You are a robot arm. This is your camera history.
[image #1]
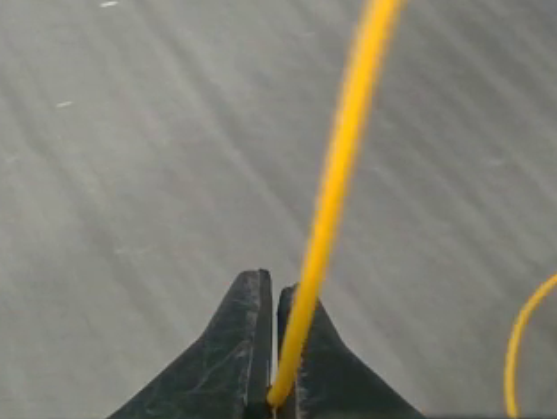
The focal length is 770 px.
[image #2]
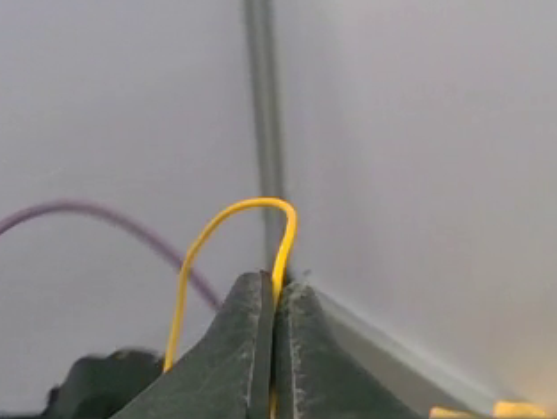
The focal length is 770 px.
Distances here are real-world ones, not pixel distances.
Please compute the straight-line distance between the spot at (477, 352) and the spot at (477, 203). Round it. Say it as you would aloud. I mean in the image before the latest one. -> Two inches
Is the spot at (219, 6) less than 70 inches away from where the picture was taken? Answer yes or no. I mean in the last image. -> Yes
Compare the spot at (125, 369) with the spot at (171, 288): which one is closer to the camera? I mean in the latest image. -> The spot at (125, 369)
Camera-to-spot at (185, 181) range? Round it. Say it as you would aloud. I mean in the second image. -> Forty inches
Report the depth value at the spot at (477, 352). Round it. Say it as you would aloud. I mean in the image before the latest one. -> Ten inches
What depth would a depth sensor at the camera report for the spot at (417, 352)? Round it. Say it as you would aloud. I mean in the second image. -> Forty inches
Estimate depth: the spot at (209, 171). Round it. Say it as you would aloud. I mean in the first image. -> Eleven inches
